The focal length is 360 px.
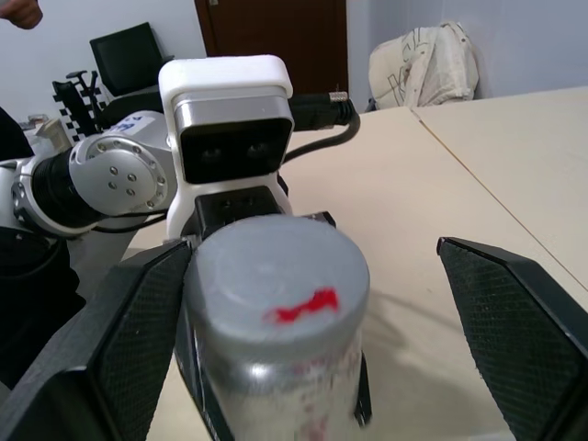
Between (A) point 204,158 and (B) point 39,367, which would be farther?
(A) point 204,158

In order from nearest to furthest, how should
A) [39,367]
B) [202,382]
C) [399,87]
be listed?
[39,367], [202,382], [399,87]

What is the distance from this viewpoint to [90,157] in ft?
0.705

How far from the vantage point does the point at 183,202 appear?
15.3cm

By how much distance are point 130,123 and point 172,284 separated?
0.170m

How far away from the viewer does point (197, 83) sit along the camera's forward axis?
4.61 inches

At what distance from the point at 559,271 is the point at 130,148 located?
13.63 inches

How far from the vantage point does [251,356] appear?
0.078 m

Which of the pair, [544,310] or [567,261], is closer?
[544,310]

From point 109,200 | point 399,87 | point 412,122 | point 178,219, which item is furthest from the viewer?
point 399,87

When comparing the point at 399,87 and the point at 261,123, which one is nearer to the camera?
the point at 261,123

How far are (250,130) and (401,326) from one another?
8.53 inches

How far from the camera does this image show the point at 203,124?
0.377 feet

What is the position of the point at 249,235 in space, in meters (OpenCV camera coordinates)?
(-0.011, 0.004, 0.100)

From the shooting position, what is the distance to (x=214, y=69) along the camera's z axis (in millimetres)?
121

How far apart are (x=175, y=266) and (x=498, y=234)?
352mm

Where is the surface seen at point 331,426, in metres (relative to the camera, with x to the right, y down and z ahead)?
(0.011, 0.054, 0.093)

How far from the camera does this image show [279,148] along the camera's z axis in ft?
0.458

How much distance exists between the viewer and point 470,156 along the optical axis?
477 mm

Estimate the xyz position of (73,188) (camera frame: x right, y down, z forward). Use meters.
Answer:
(-0.136, -0.020, 0.227)

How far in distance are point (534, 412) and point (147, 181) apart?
208 mm

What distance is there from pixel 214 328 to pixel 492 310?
0.060 meters

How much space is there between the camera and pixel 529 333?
0.216ft
